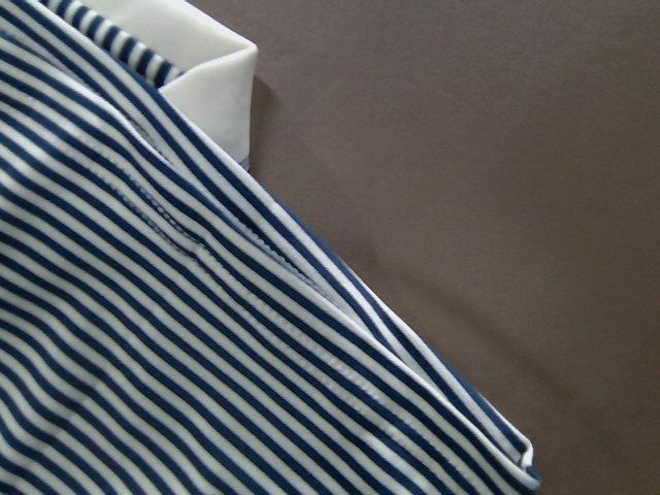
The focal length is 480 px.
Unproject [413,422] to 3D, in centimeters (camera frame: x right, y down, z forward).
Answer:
(2.5, 5.4, 14.6)

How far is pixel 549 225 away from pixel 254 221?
99 millimetres

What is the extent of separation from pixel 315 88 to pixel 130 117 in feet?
0.200

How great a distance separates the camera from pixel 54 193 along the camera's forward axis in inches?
5.82

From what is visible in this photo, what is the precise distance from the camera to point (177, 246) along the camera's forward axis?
15.0cm

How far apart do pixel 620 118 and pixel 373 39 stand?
0.090 m

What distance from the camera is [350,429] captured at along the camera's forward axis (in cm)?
14.8

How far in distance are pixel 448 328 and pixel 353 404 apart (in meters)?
0.041

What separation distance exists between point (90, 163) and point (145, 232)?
2.8 cm

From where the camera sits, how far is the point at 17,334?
151 millimetres

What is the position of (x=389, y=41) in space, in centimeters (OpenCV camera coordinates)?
(2.0, -7.1, 16.6)

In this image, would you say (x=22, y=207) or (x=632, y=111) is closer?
(x=22, y=207)

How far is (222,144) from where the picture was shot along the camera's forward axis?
0.149 metres

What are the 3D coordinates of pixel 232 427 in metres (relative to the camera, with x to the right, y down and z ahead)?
(-0.031, 0.056, 0.148)

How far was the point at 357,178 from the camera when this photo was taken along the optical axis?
0.163m

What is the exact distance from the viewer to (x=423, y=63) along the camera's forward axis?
0.166 m

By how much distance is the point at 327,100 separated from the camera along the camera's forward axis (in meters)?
0.164

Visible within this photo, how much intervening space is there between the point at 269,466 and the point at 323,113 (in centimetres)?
11.6

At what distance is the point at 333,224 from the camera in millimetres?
161
